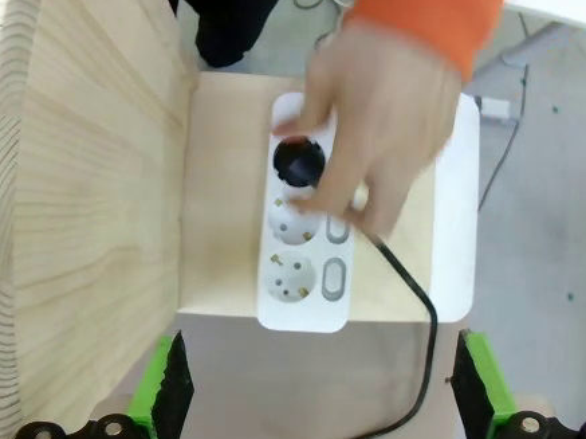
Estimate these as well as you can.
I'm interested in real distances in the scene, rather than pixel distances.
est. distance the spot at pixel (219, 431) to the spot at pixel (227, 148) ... 10.5 inches.
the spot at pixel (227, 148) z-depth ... 15.2 inches.
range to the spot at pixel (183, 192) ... 15.1 inches.
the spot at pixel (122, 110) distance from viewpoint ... 8.2 inches.
